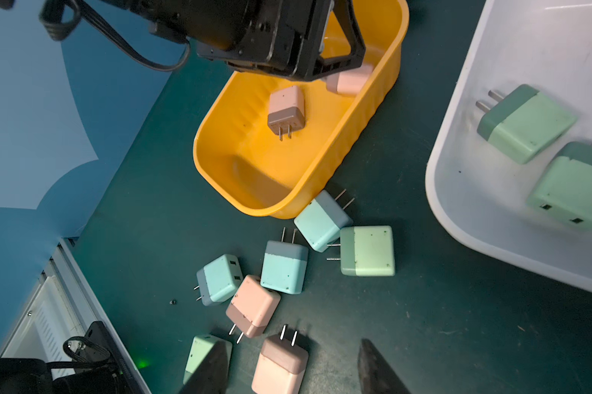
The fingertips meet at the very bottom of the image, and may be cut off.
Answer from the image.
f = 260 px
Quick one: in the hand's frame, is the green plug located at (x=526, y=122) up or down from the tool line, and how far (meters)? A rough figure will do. 0.06 up
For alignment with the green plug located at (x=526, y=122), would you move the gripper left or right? right
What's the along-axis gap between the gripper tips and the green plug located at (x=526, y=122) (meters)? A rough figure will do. 0.15
